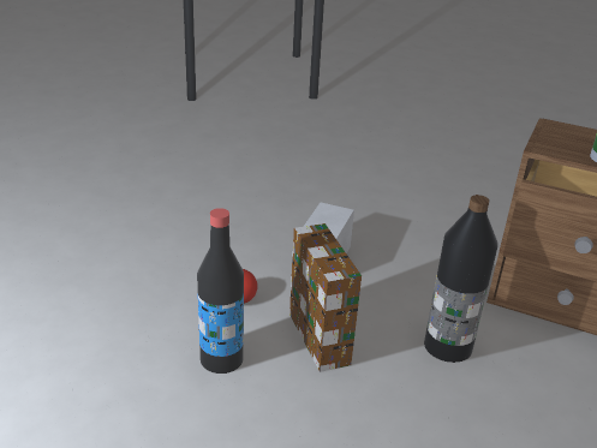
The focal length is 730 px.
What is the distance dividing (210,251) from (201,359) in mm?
226

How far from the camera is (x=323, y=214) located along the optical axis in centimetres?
152.2

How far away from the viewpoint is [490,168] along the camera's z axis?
1.944m

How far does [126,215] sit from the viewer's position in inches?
65.40

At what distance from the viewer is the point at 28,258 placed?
4.922 ft

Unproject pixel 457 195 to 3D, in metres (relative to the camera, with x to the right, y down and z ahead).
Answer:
(0.393, -0.071, 1.814)

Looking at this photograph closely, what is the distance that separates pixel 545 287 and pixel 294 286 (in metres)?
0.470

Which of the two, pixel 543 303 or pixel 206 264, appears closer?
pixel 206 264

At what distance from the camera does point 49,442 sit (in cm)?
109.8

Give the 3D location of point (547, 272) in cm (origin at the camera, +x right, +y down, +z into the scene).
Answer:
(45.9, 8.9, 134.9)

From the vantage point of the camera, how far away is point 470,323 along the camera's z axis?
1.253m

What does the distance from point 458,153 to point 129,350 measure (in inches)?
44.19

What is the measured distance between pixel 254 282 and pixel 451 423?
447mm

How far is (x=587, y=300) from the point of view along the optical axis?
1341 millimetres

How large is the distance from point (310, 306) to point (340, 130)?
3.114 ft

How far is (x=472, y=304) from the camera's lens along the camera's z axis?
1.229 m

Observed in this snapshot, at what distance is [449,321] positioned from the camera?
1252mm

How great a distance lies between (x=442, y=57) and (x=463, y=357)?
1637mm

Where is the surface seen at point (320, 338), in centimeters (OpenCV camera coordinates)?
(3.7, 19.4, 123.0)
